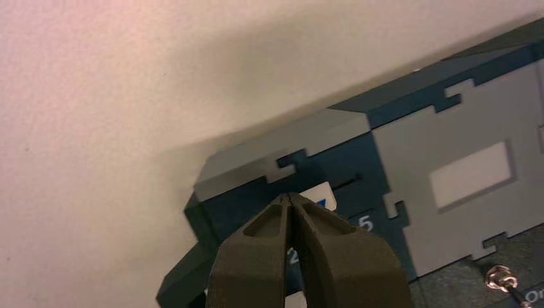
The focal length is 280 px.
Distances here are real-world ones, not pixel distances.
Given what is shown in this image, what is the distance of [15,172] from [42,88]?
2.75 inches

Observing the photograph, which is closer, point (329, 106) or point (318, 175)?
point (318, 175)

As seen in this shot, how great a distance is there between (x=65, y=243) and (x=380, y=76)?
0.29 meters

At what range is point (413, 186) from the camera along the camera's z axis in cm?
15.7

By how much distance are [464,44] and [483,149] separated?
12.2cm

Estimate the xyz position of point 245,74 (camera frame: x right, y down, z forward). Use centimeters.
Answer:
(-2.0, -6.4, 21.7)

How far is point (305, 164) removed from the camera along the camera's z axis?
0.480 ft

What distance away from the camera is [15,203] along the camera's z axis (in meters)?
0.22

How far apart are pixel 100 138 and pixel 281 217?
0.18 meters

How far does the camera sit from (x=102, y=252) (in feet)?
0.77

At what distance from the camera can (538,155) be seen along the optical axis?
16.1cm

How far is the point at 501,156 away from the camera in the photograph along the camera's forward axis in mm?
159

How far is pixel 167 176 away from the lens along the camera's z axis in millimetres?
226

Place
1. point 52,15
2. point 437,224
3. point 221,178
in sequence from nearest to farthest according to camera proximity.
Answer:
1. point 221,178
2. point 437,224
3. point 52,15

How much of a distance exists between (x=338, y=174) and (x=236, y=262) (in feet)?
0.30

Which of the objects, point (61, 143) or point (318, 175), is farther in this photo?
point (61, 143)

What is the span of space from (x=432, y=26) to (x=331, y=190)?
175 millimetres

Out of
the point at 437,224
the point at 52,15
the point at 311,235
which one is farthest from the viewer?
the point at 52,15

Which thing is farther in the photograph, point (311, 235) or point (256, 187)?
point (256, 187)

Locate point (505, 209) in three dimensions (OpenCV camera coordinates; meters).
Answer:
(0.142, 0.032, 0.166)

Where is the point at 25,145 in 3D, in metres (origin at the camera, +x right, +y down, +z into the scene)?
(-0.188, -0.008, 0.211)

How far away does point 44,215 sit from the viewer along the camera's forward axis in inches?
8.76

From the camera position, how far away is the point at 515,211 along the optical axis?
0.17 metres
